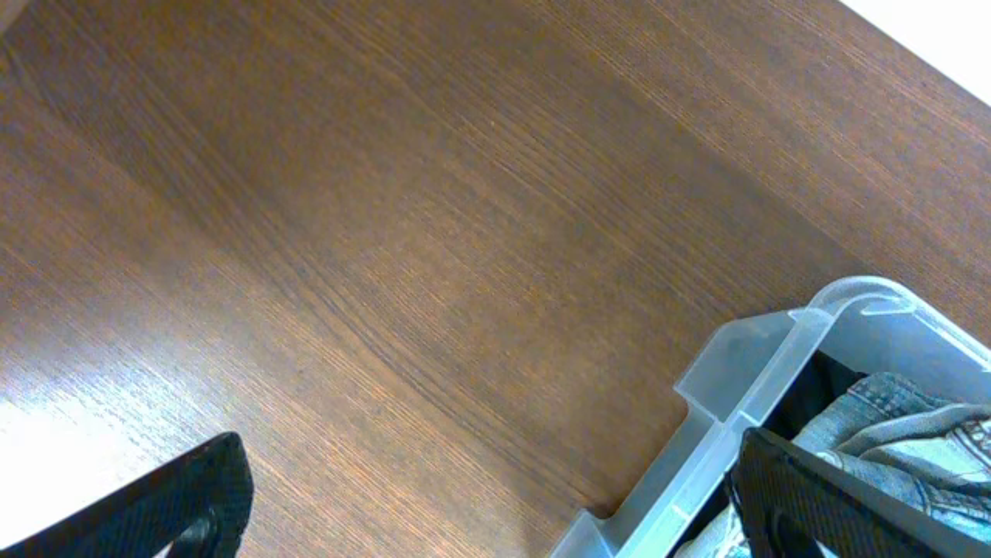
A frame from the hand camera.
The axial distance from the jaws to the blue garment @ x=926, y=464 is 16 centimetres.
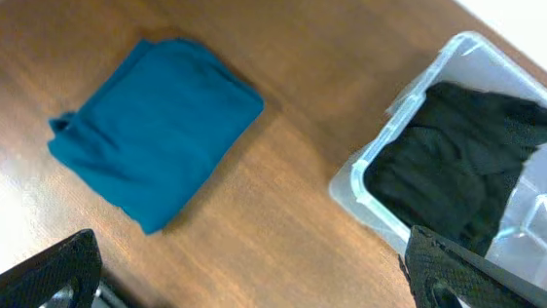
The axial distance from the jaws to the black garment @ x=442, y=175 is 26 centimetres.
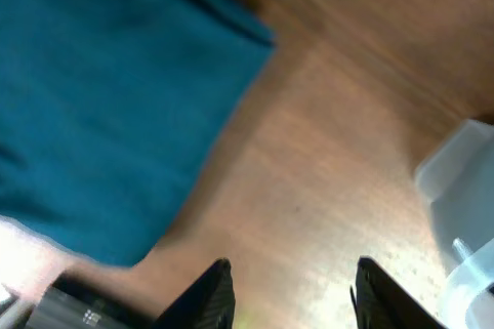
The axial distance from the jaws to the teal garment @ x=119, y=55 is 13 centimetres.
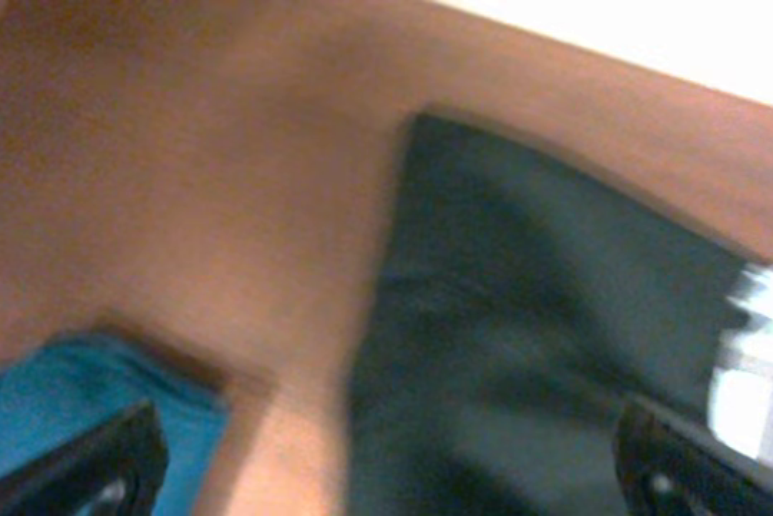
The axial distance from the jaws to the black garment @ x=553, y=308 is 26 centimetres.
